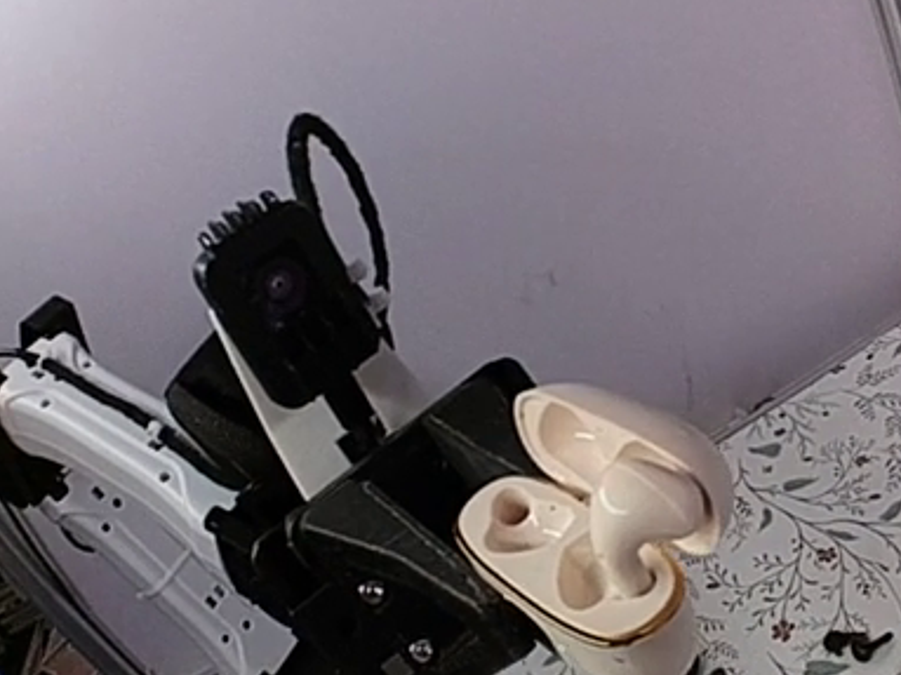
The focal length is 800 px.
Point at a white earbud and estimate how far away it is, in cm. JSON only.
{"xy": [648, 504], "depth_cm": 12.5}
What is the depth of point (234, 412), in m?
0.27
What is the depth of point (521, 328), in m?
0.74
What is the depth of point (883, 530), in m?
0.58
